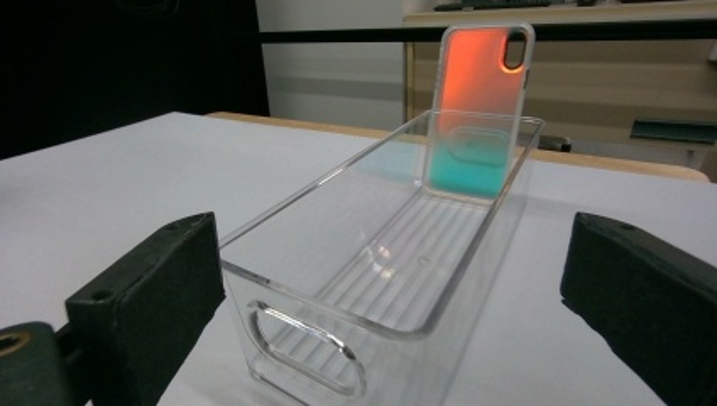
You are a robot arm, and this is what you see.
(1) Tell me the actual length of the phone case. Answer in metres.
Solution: Roughly 0.140 m.
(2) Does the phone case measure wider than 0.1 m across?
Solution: Nope.
